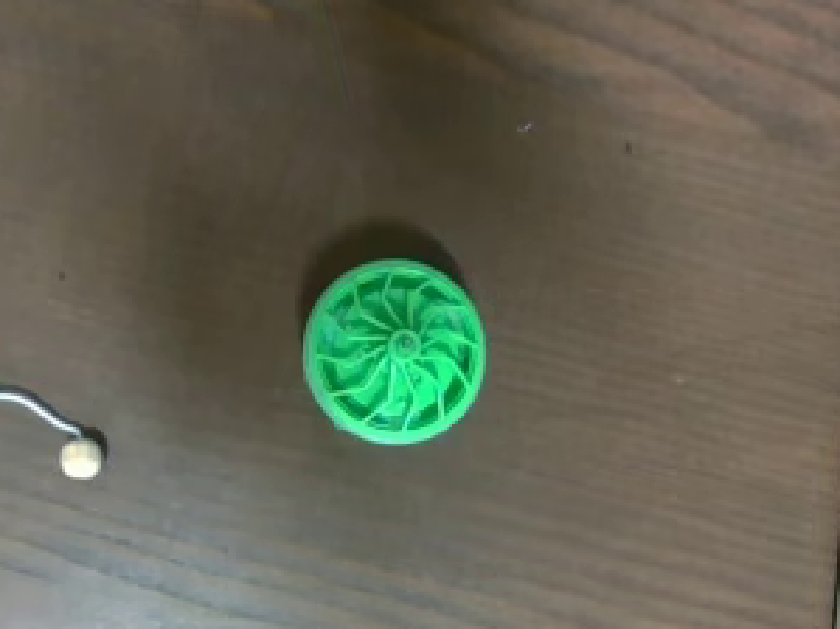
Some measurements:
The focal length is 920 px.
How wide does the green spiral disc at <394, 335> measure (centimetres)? 5.1 cm
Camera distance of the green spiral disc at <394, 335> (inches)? 9.9 in
